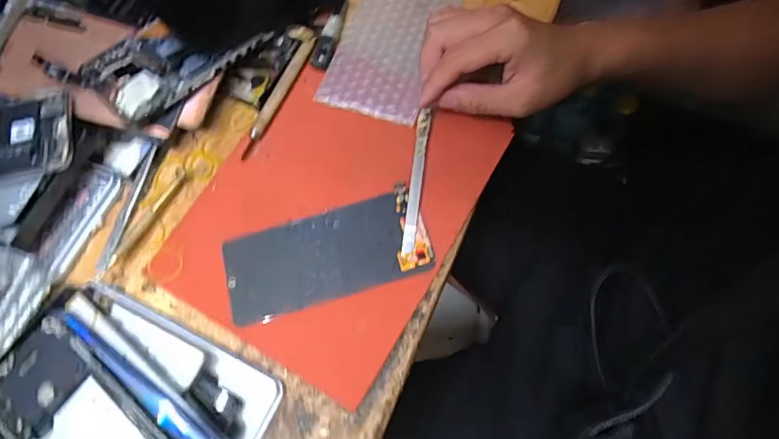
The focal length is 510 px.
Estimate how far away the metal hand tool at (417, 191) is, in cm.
40.6
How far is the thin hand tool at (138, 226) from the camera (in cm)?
42.1
